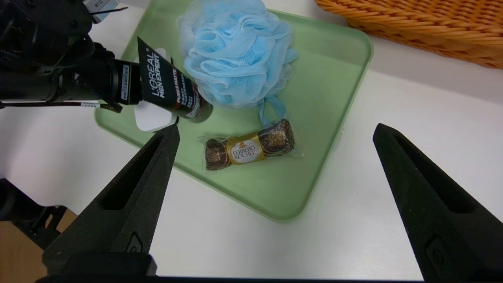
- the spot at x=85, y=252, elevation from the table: 27.9 cm
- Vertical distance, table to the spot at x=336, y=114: 0.0 cm
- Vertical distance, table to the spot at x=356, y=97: 0.0 cm
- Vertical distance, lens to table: 32.8 cm
